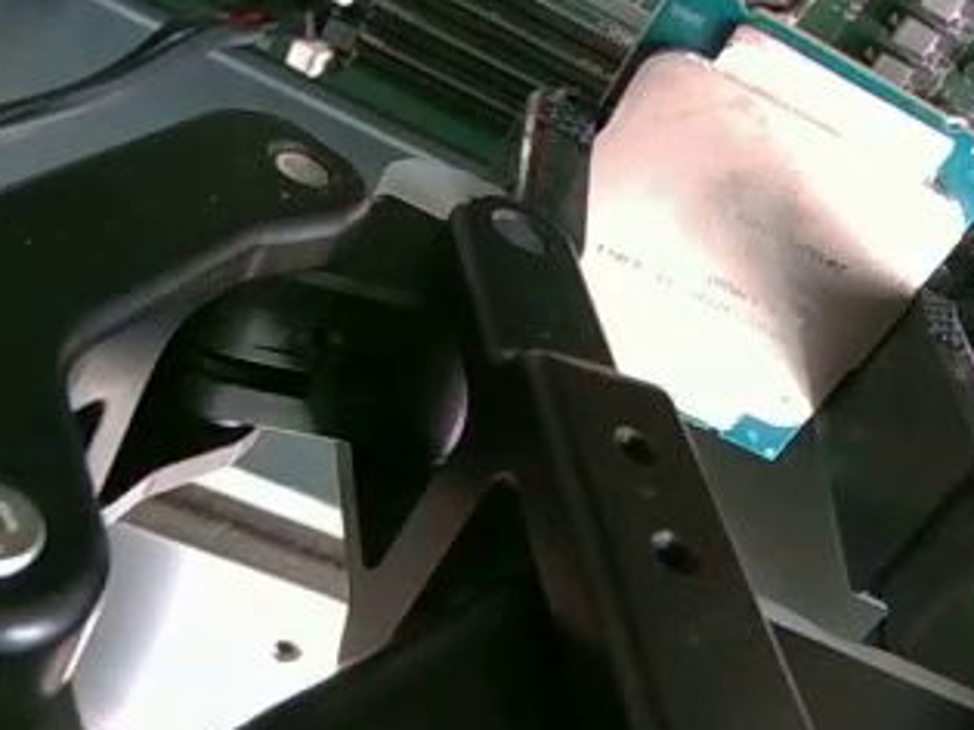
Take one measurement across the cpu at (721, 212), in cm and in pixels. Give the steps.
Physical span ≈ 4.4 cm
Edges: (595, 139), (897, 314)
Apparent span = √((897 − 595)² + (314 − 139)²) = 349 px
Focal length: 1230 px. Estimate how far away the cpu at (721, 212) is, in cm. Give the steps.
Distance = focal length × physical span / apparent span = 1230 × 4.4 / 349 = 15.5 cm
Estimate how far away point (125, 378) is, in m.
0.088
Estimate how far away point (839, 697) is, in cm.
8.7
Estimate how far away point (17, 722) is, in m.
0.063
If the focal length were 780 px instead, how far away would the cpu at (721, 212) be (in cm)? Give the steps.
Distance = focal length × physical span / apparent span = 780 × 4.4 / 349 = 9.8 cm
